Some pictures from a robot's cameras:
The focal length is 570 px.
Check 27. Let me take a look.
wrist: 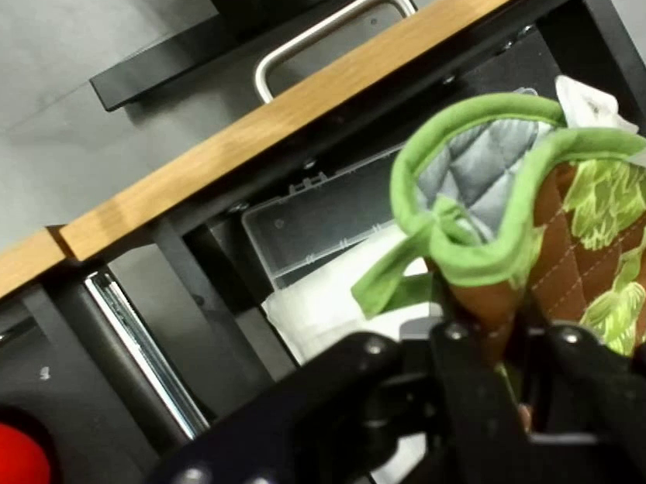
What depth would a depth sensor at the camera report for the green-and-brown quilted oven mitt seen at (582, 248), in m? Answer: 0.166
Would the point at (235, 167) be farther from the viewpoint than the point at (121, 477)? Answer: No
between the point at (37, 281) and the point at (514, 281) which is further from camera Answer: point at (37, 281)
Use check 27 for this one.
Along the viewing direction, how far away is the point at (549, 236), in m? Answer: 0.159
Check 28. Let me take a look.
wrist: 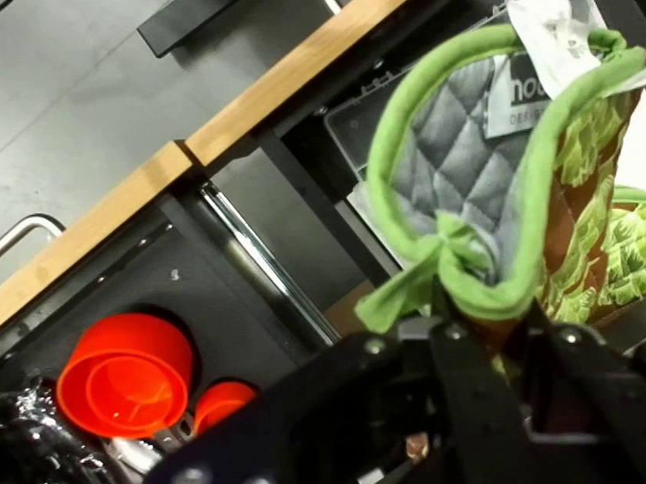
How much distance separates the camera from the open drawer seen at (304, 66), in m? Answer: 0.333
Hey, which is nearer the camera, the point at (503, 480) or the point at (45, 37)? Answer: point at (503, 480)
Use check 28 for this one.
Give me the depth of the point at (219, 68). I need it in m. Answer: 1.129
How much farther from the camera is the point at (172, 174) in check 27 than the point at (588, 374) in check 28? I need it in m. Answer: 0.189
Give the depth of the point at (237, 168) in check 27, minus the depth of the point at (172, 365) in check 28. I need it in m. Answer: -0.118
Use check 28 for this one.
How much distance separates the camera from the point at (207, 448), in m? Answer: 0.091
